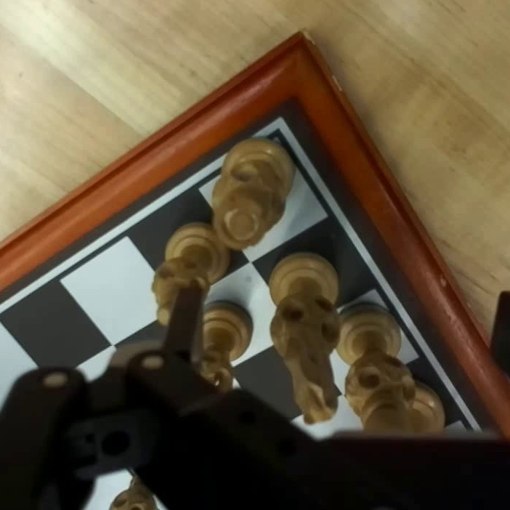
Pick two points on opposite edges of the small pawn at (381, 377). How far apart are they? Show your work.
Actual size ≈ 2.4 cm
Endpoints: (346, 397), (404, 364)
Size in pixels = √((404 - 346)² + (397 - 364)²) = 67 px
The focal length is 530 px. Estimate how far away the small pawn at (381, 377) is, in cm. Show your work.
Distance = focal length × actual size / size in pixels = 530 × 2.4 / 67 = 19.0 cm
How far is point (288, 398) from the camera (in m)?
0.25
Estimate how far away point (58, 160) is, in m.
0.25
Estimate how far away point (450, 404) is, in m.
0.25
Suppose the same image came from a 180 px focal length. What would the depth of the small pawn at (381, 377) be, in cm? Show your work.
Distance = focal length × actual size / size in pixels = 180 × 2.4 / 67 = 6.4 cm
